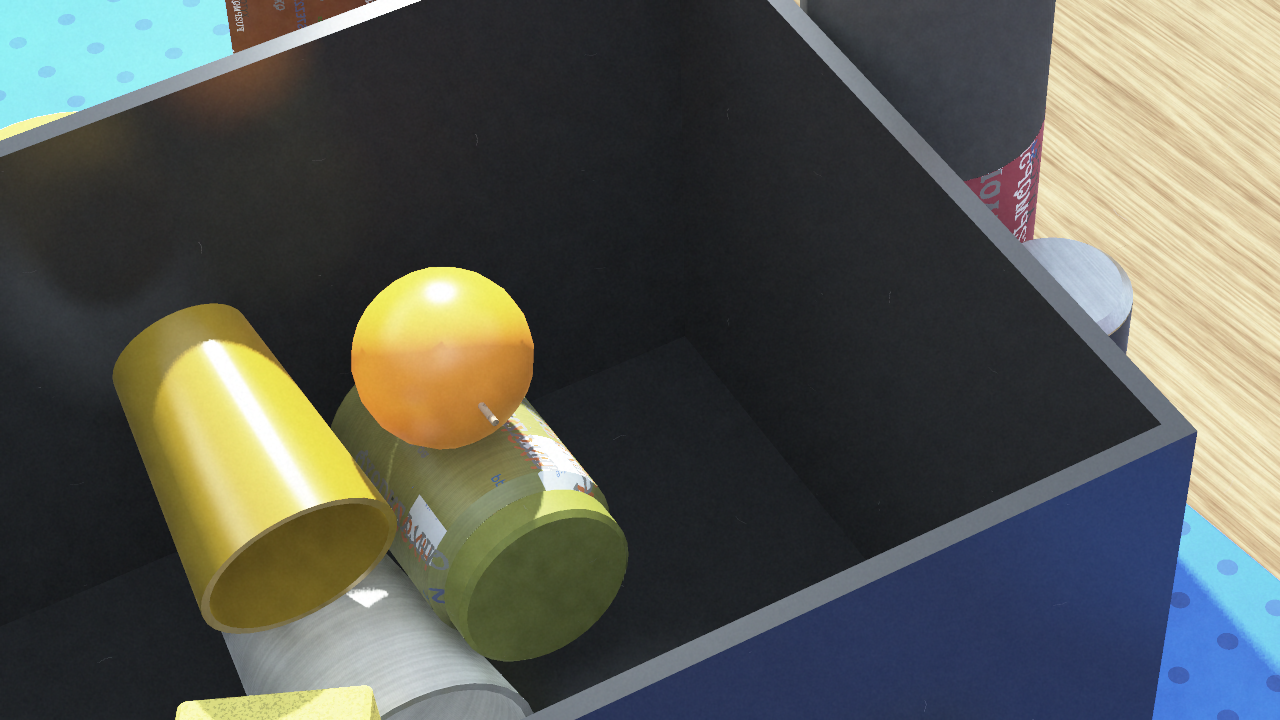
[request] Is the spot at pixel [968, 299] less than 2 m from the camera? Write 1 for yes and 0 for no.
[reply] 1
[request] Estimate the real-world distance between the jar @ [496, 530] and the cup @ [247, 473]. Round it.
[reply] approximately 0.08 m
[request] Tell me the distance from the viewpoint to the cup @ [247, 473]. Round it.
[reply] approximately 1.02 m
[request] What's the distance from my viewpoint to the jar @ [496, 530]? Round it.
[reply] approximately 1.05 m
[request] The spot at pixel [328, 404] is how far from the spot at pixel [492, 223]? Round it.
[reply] approximately 0.09 m
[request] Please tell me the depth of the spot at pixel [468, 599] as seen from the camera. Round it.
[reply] approximately 1.05 m
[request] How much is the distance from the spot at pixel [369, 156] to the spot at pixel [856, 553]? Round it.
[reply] approximately 0.24 m
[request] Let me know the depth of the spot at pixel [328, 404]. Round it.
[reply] approximately 1.19 m
